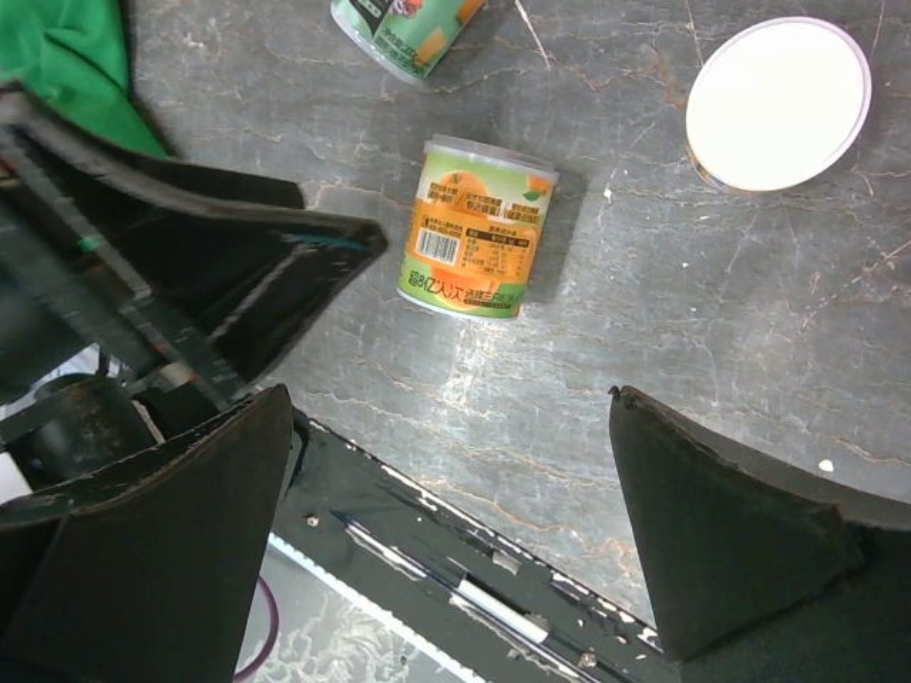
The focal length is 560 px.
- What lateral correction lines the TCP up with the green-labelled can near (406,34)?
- Left by 2.3 cm.
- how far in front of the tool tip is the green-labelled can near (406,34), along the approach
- ~23.3 cm.
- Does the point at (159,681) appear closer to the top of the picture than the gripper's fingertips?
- No.
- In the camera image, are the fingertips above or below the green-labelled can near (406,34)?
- Below.
